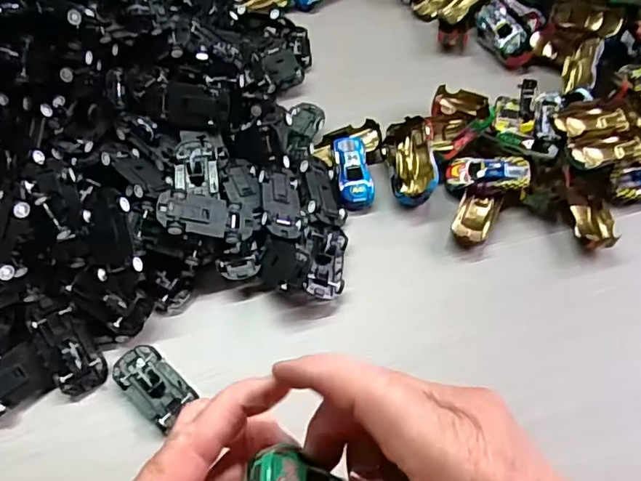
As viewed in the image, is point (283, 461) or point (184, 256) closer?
point (283, 461)

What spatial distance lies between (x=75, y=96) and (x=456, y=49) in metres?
0.35

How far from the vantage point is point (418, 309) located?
1.305 ft

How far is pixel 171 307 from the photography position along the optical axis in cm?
39.1

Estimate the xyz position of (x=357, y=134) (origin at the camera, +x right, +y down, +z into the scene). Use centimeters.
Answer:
(3.1, -8.9, 47.4)

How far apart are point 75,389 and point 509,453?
0.912 ft

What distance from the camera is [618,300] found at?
15.48 inches

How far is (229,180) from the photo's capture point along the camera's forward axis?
41.9 centimetres

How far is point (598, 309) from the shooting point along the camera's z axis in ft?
1.29

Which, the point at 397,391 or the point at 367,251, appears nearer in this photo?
the point at 397,391

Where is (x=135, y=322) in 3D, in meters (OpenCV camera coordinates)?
(-0.122, 0.054, 0.373)

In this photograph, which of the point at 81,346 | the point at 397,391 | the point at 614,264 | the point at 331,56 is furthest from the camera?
the point at 331,56

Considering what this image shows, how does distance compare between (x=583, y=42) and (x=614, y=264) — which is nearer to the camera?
(x=614, y=264)

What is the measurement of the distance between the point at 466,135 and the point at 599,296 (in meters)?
0.15

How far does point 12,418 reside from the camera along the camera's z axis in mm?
346

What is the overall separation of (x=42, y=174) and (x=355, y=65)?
32.1cm

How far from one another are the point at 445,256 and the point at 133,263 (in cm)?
21.8

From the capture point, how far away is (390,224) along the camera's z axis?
1.398 feet

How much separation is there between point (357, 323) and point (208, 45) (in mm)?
270

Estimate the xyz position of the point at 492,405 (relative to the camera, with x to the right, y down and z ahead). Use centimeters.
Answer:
(5.8, 5.6, 19.1)

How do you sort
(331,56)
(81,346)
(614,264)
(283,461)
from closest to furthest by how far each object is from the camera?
(283,461) < (81,346) < (614,264) < (331,56)

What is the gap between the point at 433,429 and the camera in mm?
177

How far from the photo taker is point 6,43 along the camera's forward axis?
382 mm
